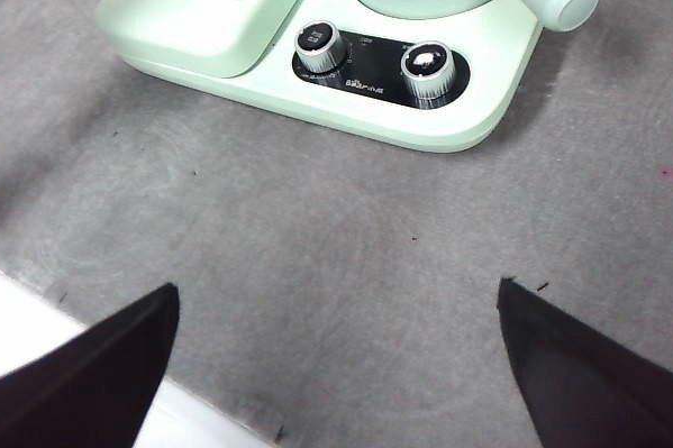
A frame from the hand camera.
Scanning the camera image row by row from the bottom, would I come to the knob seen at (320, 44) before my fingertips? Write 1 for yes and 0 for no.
0.
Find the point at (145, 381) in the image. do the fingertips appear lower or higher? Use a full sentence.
The fingertips are higher in the image.
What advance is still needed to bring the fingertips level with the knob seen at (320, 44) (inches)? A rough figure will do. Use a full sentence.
For the fingertips to be even with the knob seen at (320, 44), the arm must advance 10 inches.
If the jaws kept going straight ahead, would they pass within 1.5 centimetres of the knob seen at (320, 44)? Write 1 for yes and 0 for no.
0
